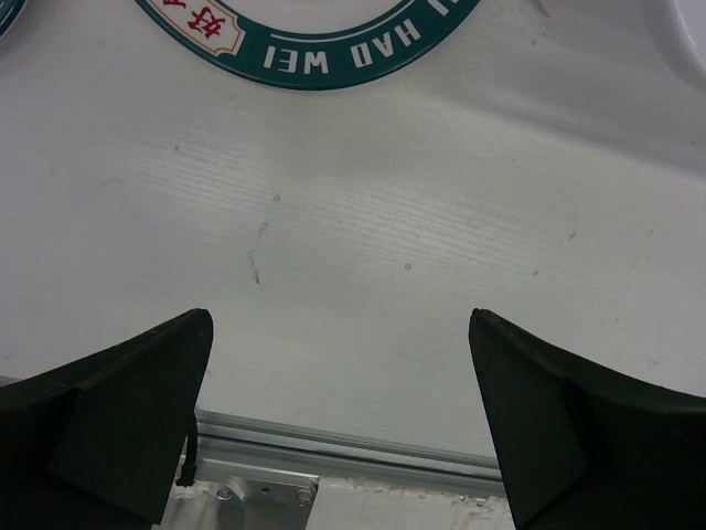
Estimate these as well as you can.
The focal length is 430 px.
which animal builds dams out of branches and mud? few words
The beaver
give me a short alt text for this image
Gripper over a scuffed white tabletop
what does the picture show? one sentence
A black two-fingered gripper is over a marked white table, with part of a green-rimmed, lettered dish at the top and a metal rail along the bottom.
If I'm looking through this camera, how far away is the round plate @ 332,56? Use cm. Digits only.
21.1
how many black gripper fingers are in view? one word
Two
